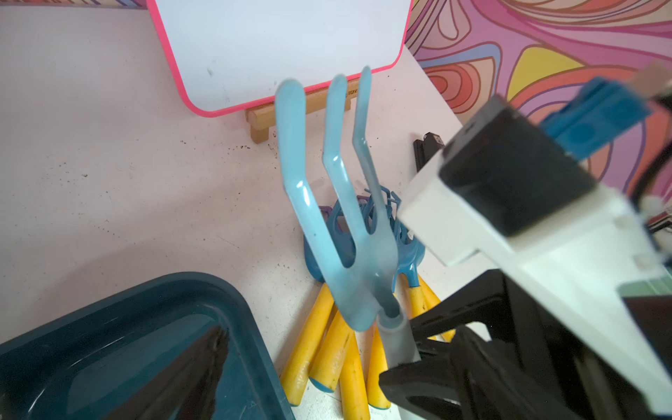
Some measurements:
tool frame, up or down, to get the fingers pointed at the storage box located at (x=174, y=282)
Shift down.

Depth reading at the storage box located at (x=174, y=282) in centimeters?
Roughly 17.0cm from the viewpoint.

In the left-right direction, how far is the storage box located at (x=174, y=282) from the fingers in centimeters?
Maybe 11.8cm to the left.

